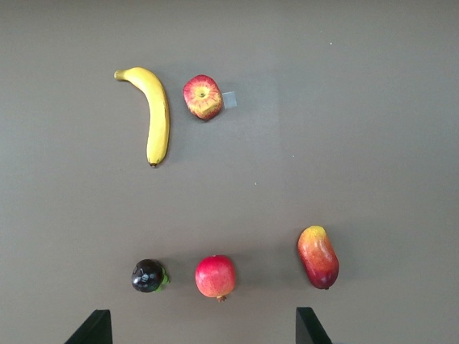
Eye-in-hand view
### How much does the wrist need to advance for the fingertips to be even with the small dark fruit located at (x=149, y=275)? [m] Answer in JSON.
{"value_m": 0.407}

### Left or right of the claw is the apple located at (x=203, y=97)? Answer in JSON.
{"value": "left"}

### How far to go forward till I'm level with the mango located at (x=317, y=258)? [m] Answer in JSON.
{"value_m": 0.400}

### From what the wrist cam shows, up or down to be dead-on the apple located at (x=203, y=97)? Answer in JSON.
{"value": "up"}

### Align with the small dark fruit located at (x=149, y=275): left or right? Answer in JSON.
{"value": "left"}

### Compute the lateral displacement of the mango located at (x=317, y=258) from the center of the fingertips. [m] Answer in JSON. Count right as positive.
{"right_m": 0.178}

